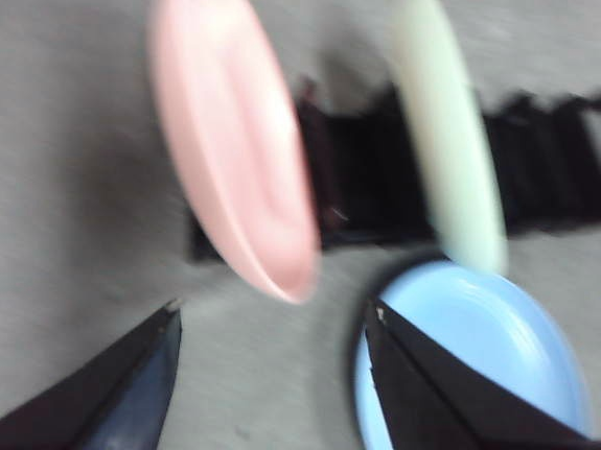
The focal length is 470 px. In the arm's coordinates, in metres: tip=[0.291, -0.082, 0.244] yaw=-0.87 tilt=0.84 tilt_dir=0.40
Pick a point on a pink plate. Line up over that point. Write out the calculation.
Pink plate: at (230, 125)
Where the gripper would land: (175, 378)
Offset right in the picture ~ 0.012 m
Offset up in the picture ~ 0.147 m
Picture right, in the arm's axes = (cos(yaw), sin(yaw)) = (cos(-0.87), sin(-0.87)) = (0.645, -0.764)
Picture up, in the arm's axes = (-sin(yaw), cos(yaw)) = (0.764, 0.645)
Move = offset right * picture right + offset up * picture up = 0.012 * (0.645, -0.764) + 0.147 * (0.764, 0.645) = (0.120, 0.086) m
Goal = tip + move = (0.291, -0.082) + (0.120, 0.086) = (0.411, 0.004) m
Length of the move = sqrt(0.120**2 + 0.086**2) = 0.148 m
Already lined up (within 0.02 m)? 0.148 >= 0.02, so no
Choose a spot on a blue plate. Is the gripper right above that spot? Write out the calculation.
Blue plate: at (474, 313)
Where the gripper would land: (175, 378)
Offset right in the picture ~ 0.243 m
Offset up in the picture ~ 0.055 m
Picture right, in the arm's axes = (cos(yaw), sin(yaw)) = (cos(-0.87), sin(-0.87)) = (0.645, -0.764)
Picture up, in the arm's axes = (-sin(yaw), cos(yaw)) = (0.764, 0.645)
Move = offset right * picture right + offset up * picture up = 0.243 * (0.645, -0.764) + 0.055 * (0.764, 0.645) = (0.199, -0.150) m
Goal = tip + move = (0.291, -0.082) + (0.199, -0.150) = (0.490, -0.232) m
Length of the move = sqrt(0.199**2 + (-0.150)**2) = 0.249 m
Lined up (within 0.02 m)? 0.249 >= 0.02, so no
